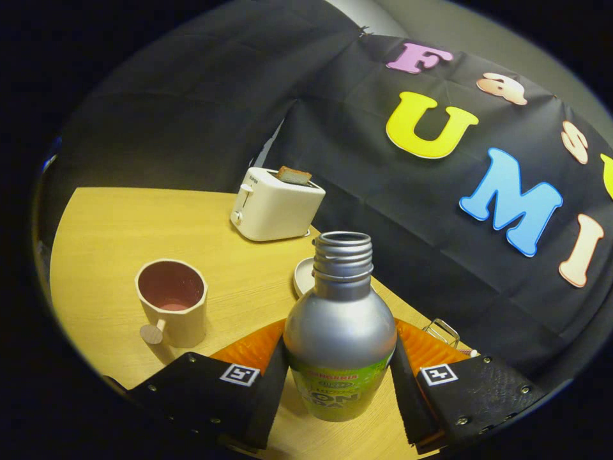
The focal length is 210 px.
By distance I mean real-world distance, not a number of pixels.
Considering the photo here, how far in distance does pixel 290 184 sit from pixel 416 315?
1.519ft

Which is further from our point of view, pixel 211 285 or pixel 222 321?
pixel 211 285

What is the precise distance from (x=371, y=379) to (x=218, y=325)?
0.25 m

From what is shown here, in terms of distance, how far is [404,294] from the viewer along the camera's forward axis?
22.83 inches

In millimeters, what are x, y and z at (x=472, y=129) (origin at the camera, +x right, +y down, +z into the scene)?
(497, -383, 429)

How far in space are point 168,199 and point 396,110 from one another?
2.702 ft

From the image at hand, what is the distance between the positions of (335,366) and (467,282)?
59.1cm

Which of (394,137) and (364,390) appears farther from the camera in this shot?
(394,137)

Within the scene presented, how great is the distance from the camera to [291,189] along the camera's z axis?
458 millimetres

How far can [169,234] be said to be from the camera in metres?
0.40

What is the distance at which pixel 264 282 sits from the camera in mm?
381

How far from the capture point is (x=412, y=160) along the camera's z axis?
1.851ft

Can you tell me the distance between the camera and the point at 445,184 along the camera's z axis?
1.654 ft

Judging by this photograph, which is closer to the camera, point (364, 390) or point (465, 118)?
point (364, 390)

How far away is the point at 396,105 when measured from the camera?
0.58 meters

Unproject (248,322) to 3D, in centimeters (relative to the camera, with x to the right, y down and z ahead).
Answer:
(-9.5, 15.8, 28.3)

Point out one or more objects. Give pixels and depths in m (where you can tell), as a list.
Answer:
- silver metal bottle (340,331): 0.086 m
- small metal wire clip (440,331)
- beige faceted cup (172,301): 0.227 m
- cream toaster (276,204): 0.457 m
- pale round coaster (304,275): 0.421 m
- wooden table (121,223)

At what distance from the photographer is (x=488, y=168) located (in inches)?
16.24
